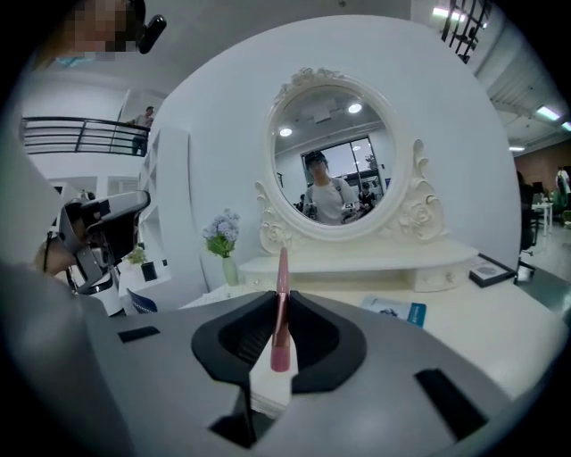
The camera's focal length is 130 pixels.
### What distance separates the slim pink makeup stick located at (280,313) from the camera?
9.7 centimetres.

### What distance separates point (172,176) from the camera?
72.6 centimetres.

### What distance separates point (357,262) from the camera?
33.0 centimetres.

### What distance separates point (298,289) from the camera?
42.1 centimetres.

